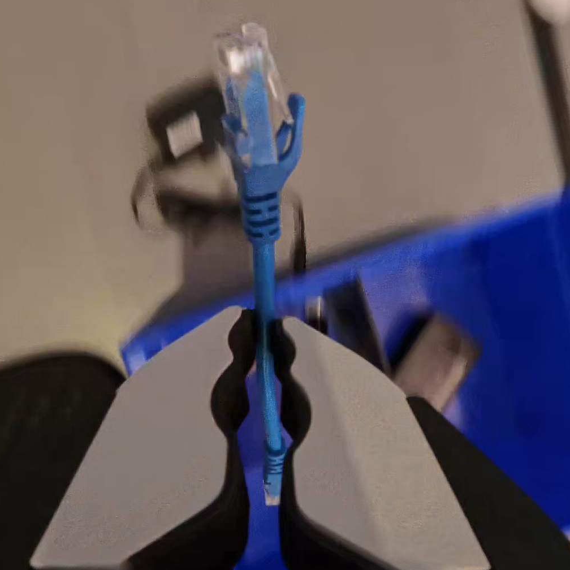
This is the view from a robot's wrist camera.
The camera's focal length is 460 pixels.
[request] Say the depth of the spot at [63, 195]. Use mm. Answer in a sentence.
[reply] The distance from the camera to the spot at [63, 195] is 315 mm.
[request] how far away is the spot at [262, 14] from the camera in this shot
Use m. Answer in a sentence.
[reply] The z-distance from the camera to the spot at [262, 14] is 0.357 m.
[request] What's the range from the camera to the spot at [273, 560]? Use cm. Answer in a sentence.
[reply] Seen from the camera, the spot at [273, 560] lies at a depth of 31.9 cm.
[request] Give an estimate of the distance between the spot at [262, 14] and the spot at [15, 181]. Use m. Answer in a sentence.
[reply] The vector from the spot at [262, 14] to the spot at [15, 181] has a length of 0.207 m.
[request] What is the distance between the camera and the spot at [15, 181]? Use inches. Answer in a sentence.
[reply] The estimated depth of the spot at [15, 181] from the camera is 12.1 in.
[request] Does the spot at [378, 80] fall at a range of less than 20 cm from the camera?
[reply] No
